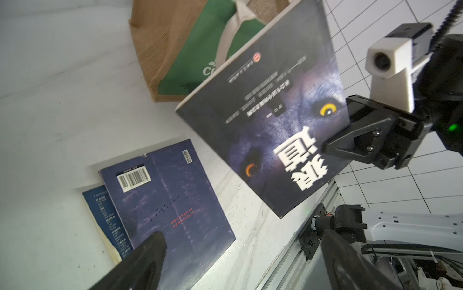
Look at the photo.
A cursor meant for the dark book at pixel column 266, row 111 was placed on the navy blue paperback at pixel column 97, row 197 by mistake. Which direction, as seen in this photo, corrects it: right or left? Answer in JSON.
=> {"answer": "right"}
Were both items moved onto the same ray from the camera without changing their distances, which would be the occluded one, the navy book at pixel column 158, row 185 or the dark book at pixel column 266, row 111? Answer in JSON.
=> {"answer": "the navy book"}
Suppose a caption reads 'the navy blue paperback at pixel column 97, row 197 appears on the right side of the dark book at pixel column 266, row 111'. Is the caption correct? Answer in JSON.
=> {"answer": "no"}
